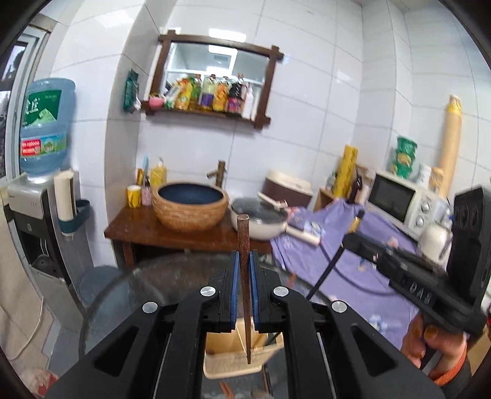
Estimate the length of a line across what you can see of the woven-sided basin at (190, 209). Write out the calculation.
Actual span: about 34.7 cm
Edge pixels: (152, 207), (227, 207)
Span in the image = 227 - 152 = 75 px
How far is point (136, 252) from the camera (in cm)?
80.0
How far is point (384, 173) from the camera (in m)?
0.84
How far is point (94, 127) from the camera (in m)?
0.55
